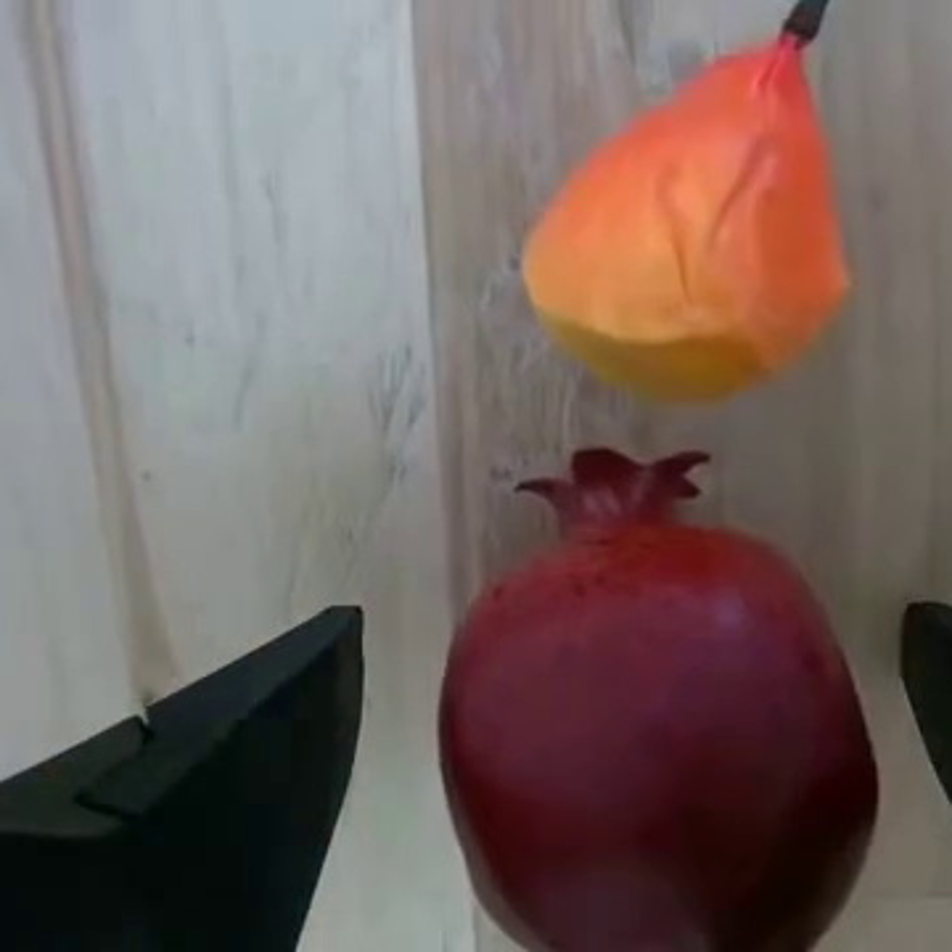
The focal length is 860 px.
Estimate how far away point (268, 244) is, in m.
0.104
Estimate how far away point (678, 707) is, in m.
0.072
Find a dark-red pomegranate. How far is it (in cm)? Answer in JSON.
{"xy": [657, 710], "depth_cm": 7.2}
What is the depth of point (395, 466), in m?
0.109
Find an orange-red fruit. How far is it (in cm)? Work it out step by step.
Location: (691, 234)
Edge pixels: (646, 114), (813, 336)
Size in the image = √((813 - 646)² + (336 - 114)²) = 278 px
Real size ≈ 2.6 cm
Distance from the camera = focal length × real size / size in the image = 860 × 2.6 / 278 = 8.0 cm
